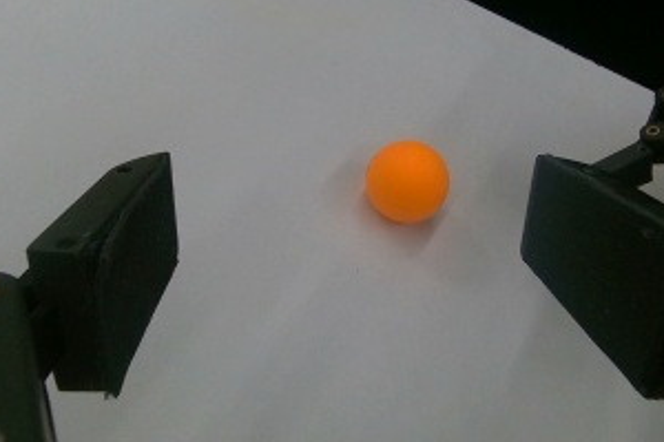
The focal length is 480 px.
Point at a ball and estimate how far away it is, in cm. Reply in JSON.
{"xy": [408, 182], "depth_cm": 21.9}
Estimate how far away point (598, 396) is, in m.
0.208
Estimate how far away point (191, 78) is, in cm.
27.9
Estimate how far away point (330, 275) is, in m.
0.219
